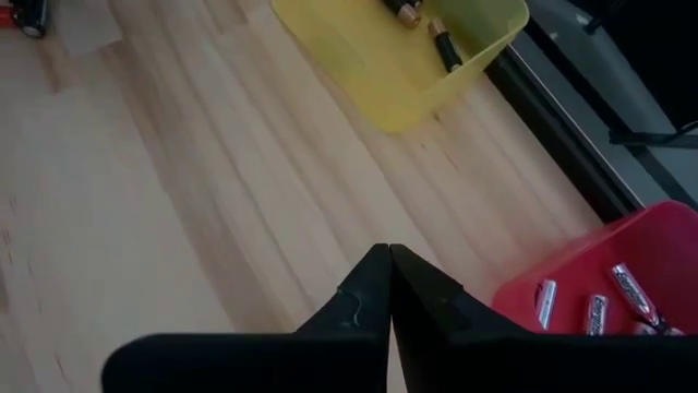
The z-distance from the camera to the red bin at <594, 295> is 25cm.
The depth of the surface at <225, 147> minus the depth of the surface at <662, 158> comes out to -103cm.
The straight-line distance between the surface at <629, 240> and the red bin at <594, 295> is 5cm.
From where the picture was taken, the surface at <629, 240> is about 25cm away.
